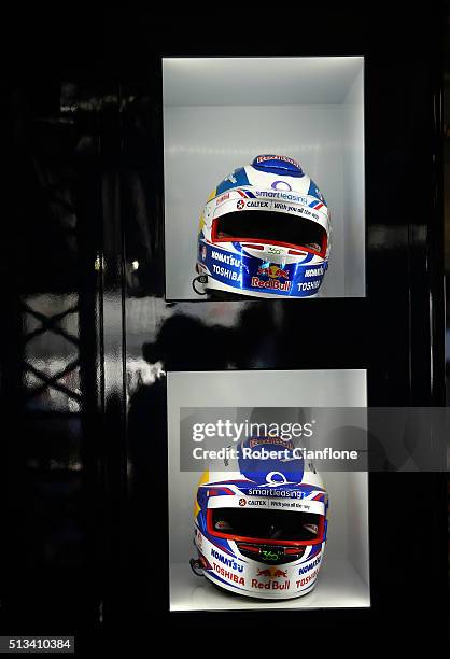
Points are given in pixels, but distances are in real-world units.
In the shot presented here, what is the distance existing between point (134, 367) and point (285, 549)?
0.49 meters

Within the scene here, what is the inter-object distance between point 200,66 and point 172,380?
673mm

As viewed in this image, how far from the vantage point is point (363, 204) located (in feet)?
4.60

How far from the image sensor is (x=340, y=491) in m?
1.50

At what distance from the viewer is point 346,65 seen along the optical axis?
1.41m

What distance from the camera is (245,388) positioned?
1.51 metres

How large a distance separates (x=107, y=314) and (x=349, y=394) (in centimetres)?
54

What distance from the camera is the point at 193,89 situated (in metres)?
1.48

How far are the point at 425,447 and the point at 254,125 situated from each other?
32.3 inches

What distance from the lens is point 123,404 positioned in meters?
1.35

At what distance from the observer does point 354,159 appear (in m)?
1.47

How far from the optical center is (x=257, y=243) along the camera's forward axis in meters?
1.40

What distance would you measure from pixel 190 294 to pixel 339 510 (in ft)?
1.95

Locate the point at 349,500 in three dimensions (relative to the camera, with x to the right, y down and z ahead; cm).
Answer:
(28, 38, 150)

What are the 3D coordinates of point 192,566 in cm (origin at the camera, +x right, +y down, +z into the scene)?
(-7, 51, 143)

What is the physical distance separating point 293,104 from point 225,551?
40.0 inches

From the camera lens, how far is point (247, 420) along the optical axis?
148 centimetres

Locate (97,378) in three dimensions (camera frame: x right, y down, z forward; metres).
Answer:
(-0.26, 0.10, 1.36)
